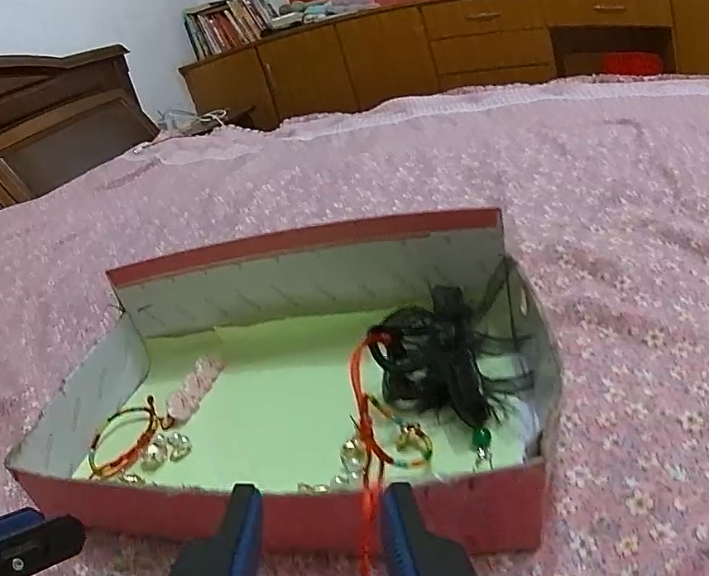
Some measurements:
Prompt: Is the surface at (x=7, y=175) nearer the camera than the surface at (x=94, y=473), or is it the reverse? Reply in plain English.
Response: Should be the surface at (x=94, y=473).

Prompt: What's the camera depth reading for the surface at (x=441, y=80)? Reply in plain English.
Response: Looks like 196.5 cm.

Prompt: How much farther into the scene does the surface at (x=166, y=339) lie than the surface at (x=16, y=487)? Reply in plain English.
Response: I'd say 8.6 cm.

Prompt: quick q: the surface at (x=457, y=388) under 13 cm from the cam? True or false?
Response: false

